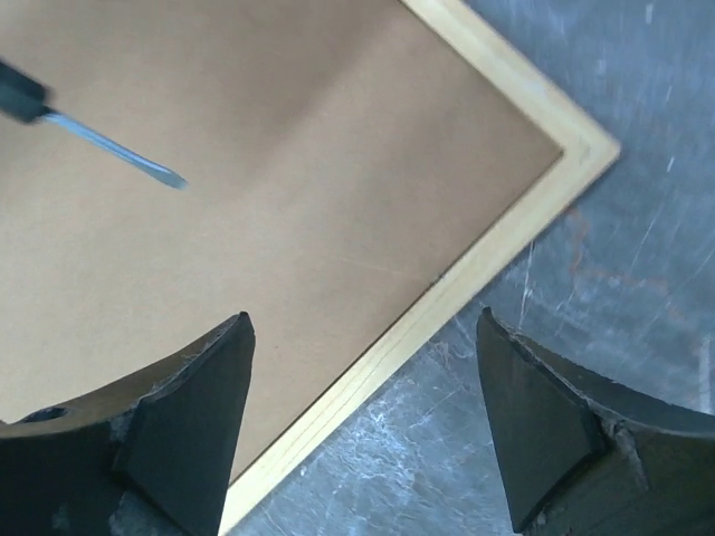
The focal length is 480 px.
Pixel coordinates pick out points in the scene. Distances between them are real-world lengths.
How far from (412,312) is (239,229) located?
9.2cm

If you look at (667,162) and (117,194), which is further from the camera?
(117,194)

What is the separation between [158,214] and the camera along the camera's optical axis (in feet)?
0.800

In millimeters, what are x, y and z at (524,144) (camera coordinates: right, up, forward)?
(71, 53, 203)

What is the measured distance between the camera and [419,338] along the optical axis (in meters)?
0.221

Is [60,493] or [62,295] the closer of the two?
[60,493]

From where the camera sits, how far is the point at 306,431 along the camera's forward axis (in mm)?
235

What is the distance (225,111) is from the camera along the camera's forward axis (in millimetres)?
231

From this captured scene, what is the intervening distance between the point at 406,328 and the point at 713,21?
178mm

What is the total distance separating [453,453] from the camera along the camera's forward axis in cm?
22.9

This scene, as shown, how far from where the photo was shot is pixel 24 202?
0.855 feet

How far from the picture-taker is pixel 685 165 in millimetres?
196

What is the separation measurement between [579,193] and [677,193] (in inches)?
1.54

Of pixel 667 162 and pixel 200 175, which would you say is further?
pixel 200 175

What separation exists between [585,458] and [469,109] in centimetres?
16.6

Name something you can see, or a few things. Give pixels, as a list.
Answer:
- screwdriver blade (134, 159)

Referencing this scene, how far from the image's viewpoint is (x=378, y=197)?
0.219 metres

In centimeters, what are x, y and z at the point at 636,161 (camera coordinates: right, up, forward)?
(11.8, 4.5, 20.0)
